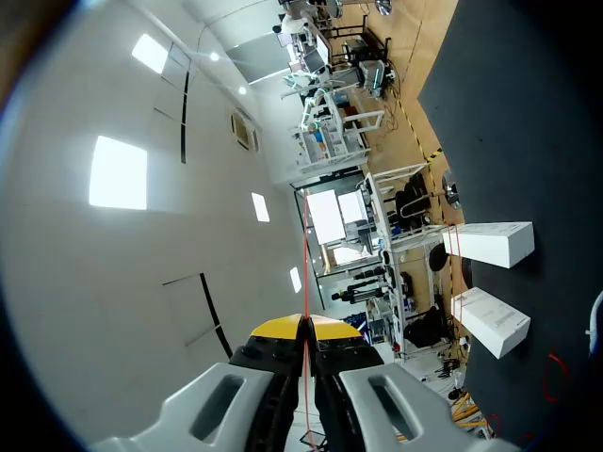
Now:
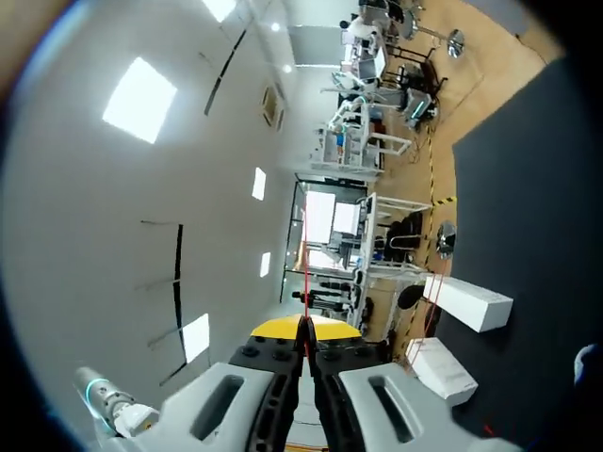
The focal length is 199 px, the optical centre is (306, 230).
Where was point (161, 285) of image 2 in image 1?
[206, 335]
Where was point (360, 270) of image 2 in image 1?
[384, 250]
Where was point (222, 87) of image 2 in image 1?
[189, 131]
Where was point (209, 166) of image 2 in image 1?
[207, 209]
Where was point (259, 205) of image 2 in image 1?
[268, 227]
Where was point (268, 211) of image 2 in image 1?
[279, 228]
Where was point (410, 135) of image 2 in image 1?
[379, 105]
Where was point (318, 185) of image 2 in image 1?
[316, 186]
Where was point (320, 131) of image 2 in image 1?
[297, 135]
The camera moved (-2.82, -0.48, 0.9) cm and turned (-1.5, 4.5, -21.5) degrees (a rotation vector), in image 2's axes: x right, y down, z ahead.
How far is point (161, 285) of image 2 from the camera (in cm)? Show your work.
Match in image 1: (206, 335)
Lens distortion: too large to triangulate
Depth ~ 149.3 cm
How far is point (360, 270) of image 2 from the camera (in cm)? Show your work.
Match in image 1: (384, 250)
Lens distortion: small
Corrected for the turn = (384, 250) rotated by (1.5, -4.5, 21.5) degrees = (355, 268)
Shift in x = 355 - 360 = -5 px, too small to triangulate
Depth ~ 199.5 cm
